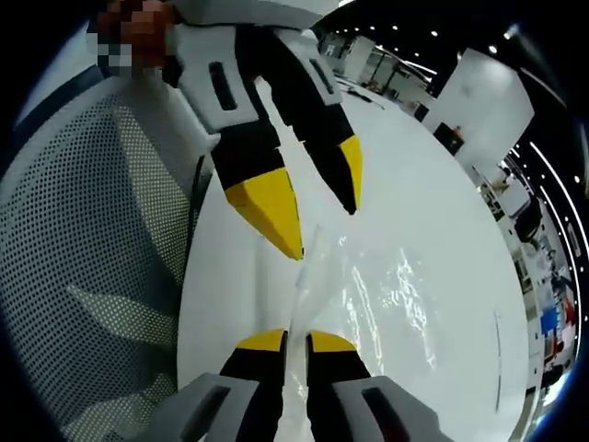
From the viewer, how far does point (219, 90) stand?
0.062 meters

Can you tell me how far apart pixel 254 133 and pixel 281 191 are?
29mm

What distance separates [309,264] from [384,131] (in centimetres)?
57.7

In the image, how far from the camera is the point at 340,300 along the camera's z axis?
0.177 m

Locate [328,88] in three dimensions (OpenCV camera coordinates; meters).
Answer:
(0.020, -0.090, 0.093)

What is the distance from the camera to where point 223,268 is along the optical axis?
0.164 m

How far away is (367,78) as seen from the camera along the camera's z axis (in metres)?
3.553

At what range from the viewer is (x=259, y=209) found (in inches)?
3.29

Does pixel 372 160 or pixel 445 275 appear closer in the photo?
pixel 445 275

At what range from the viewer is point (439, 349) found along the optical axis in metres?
0.169

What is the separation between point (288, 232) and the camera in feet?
0.311

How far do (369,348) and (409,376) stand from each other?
0.238ft

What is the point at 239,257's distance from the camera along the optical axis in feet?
0.571

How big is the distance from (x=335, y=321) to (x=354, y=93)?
1.033 metres

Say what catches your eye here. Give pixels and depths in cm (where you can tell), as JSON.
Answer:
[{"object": "grey mesh chair", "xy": [83, 249]}, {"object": "worktop", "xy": [423, 212], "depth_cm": 31.8}, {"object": "bag", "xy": [368, 295], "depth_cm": 18.9}]

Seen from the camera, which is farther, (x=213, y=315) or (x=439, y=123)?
(x=439, y=123)

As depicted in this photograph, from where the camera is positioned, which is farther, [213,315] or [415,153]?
[415,153]

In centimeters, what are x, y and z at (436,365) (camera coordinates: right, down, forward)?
(18.0, 16.7, 15.6)
